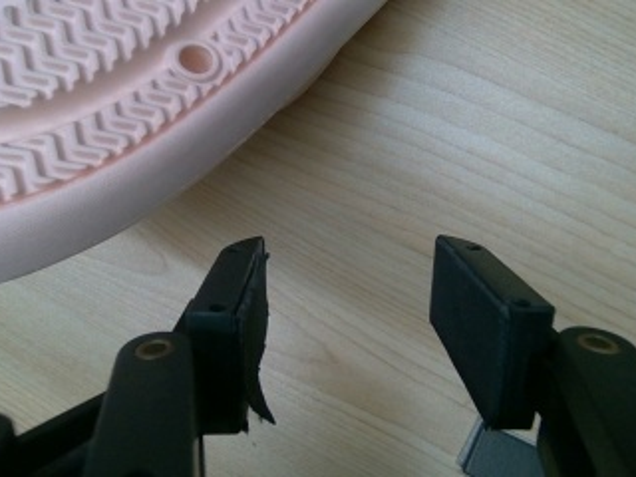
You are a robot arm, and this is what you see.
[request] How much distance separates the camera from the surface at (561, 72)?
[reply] 17.4 centimeters
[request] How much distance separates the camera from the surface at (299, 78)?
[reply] 11.7 centimeters
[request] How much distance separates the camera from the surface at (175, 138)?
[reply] 9.8 centimeters
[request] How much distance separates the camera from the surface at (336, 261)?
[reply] 17.6 centimeters
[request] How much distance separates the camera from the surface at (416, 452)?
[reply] 16.8 centimeters
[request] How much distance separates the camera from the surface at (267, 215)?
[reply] 18.0 centimeters
